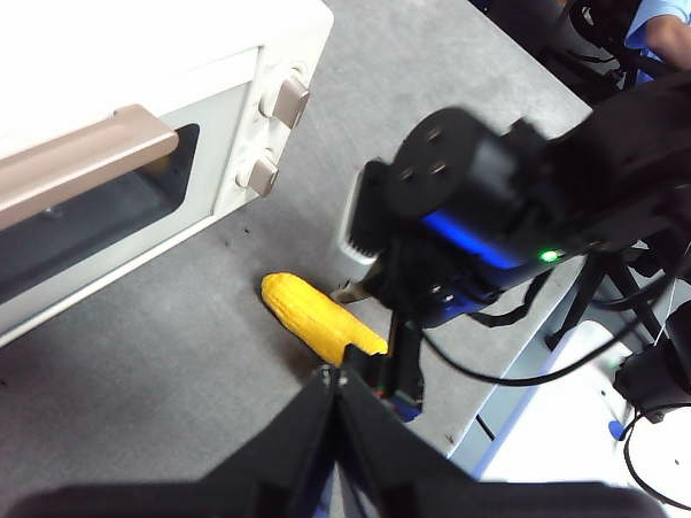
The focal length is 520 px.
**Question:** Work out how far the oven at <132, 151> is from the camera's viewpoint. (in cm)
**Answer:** approx. 22.5 centimetres

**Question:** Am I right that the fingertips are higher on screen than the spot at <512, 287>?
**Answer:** no

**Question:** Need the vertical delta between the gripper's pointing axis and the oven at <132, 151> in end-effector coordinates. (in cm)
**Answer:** 4.3 centimetres up

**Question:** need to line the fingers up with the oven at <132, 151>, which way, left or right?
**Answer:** left

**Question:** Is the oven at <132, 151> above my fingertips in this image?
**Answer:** yes

